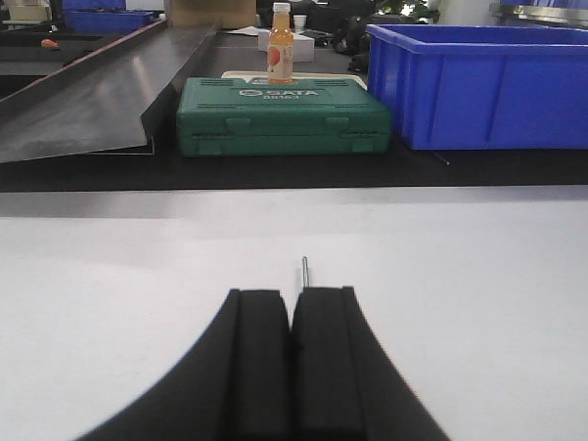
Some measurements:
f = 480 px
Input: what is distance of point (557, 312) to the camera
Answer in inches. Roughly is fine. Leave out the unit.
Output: 19
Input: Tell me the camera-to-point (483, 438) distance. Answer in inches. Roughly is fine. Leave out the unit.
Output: 14
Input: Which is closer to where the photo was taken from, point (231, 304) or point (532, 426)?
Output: point (231, 304)
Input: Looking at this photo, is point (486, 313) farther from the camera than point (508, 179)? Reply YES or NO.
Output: NO
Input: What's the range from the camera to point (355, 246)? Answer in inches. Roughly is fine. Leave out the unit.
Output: 23
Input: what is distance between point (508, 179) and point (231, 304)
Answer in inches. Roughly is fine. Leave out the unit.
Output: 30
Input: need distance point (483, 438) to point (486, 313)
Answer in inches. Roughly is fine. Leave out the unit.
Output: 6
